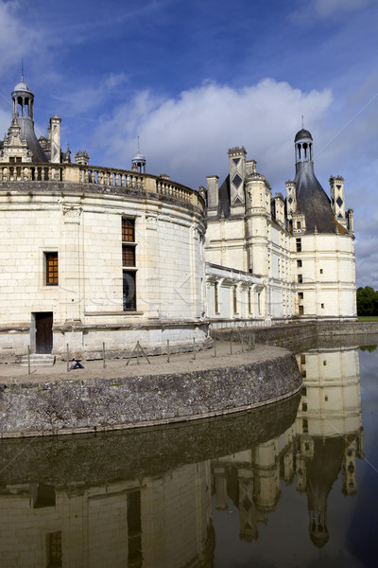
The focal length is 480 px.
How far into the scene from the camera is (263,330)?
32.3m

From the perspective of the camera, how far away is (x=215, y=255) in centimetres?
4597

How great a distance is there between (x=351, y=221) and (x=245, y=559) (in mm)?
59009

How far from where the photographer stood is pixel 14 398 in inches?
444

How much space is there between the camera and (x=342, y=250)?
57.6 metres

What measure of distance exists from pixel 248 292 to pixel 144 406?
1081 inches

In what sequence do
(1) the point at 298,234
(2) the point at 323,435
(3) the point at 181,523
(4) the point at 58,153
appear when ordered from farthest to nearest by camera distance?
(1) the point at 298,234 → (4) the point at 58,153 → (2) the point at 323,435 → (3) the point at 181,523

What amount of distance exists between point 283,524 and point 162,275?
11.7 metres

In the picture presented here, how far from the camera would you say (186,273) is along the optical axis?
19.8m

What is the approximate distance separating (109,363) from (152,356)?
2340 millimetres

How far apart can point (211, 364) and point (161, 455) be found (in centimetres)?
443

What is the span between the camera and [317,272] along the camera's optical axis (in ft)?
187

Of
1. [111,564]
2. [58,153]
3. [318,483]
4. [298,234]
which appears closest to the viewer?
[111,564]

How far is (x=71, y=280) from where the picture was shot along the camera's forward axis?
1623 cm

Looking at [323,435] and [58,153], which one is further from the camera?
[58,153]

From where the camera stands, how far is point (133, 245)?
1786 centimetres

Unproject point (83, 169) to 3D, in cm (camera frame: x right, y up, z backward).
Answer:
(-370, 399, -1683)

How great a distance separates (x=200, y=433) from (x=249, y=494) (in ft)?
9.95

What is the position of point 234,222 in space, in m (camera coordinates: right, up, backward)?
(4.33, 5.76, -45.38)

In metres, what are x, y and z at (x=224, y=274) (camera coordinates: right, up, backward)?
(2.42, 0.68, -32.75)

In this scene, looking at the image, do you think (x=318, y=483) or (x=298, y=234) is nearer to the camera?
(x=318, y=483)

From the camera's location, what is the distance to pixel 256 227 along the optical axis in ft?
144

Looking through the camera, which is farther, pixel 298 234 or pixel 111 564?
pixel 298 234
